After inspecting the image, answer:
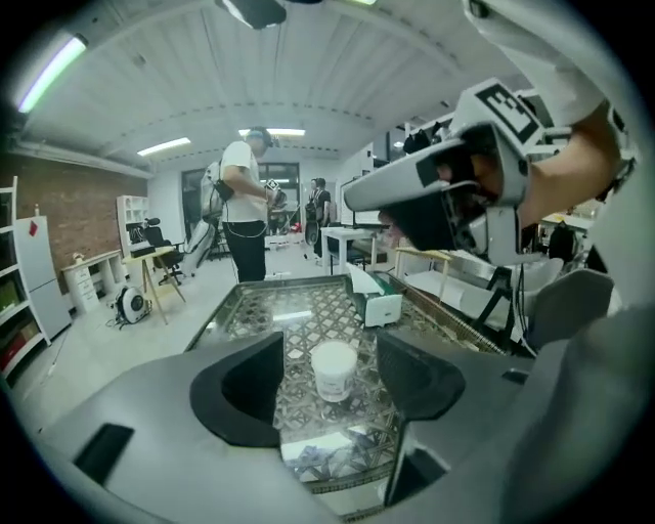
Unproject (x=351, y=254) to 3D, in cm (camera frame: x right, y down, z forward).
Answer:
(26.5, -8.5, 197.9)

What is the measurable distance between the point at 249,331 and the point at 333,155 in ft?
16.934

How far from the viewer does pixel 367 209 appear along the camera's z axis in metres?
0.125

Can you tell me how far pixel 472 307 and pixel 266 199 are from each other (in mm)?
1465

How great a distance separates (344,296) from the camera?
0.496 m

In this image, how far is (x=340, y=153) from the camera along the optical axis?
4.186m

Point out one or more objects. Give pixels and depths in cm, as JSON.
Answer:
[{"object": "tub", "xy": [335, 369], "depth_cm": 15.9}, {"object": "person", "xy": [247, 206], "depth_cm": 92.0}]

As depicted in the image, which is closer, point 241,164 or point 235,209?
point 241,164

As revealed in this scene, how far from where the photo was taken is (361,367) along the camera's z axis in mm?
244

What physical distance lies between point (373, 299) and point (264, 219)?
986mm

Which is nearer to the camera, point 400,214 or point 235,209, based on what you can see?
point 400,214

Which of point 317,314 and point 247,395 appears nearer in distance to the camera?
point 247,395

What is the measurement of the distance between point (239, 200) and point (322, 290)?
83.4 centimetres

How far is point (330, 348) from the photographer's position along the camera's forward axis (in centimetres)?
18.7

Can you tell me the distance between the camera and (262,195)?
0.933 m

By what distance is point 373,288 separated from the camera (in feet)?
1.113

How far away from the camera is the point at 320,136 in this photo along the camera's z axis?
121.24 inches

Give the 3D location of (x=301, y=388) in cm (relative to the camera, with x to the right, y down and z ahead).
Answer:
(-4.8, 20.7, 20.6)
